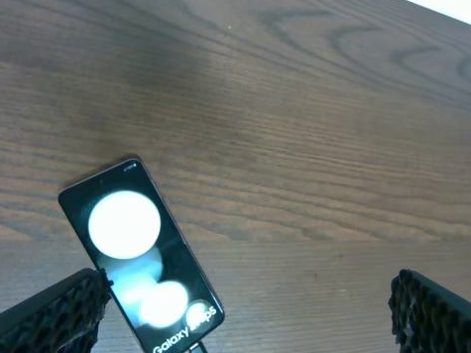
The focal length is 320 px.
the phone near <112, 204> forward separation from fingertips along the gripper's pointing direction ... 15.5 cm
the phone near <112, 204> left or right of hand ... left
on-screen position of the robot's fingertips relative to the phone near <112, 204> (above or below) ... below
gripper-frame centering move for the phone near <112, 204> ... left: 11.2 cm and down: 6.6 cm
